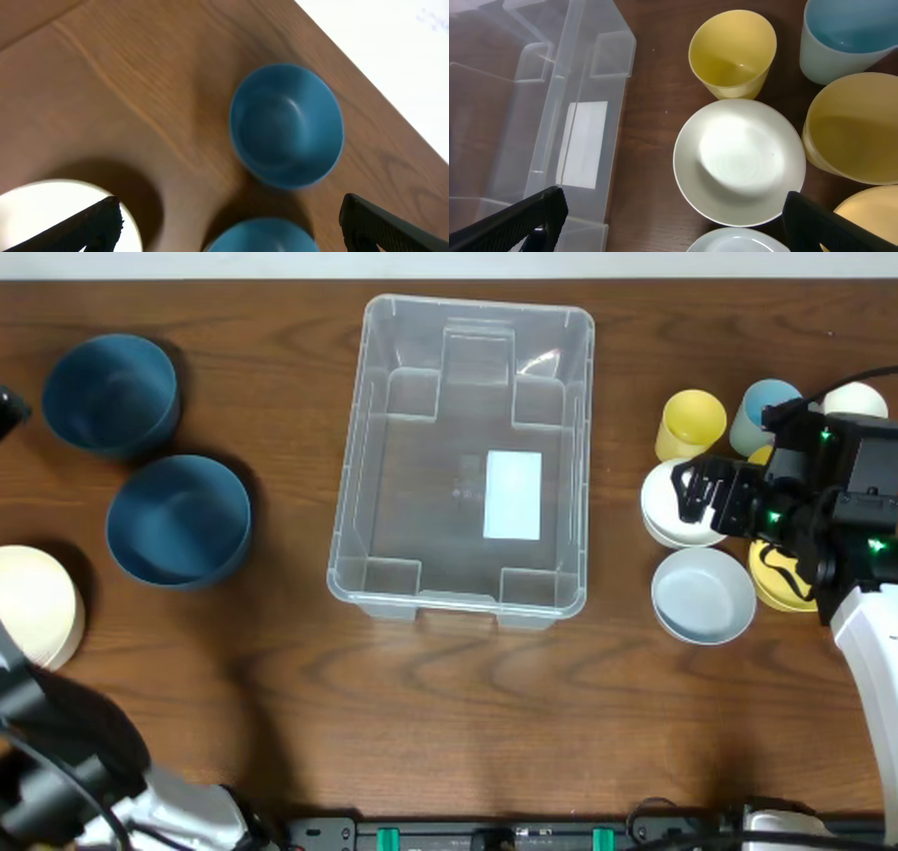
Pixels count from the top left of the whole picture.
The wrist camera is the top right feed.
**Question:** How far should you strafe to line up with the white bowl at (740,161) in mm? Roughly is fine. Just the number. Use signs: + is left.
**Answer:** -75

**Question:** Along the approach direction, how far must the gripper still advance to reach the white bowl at (740,161) in mm? Roughly is fine. Just the number.
**Answer:** 141

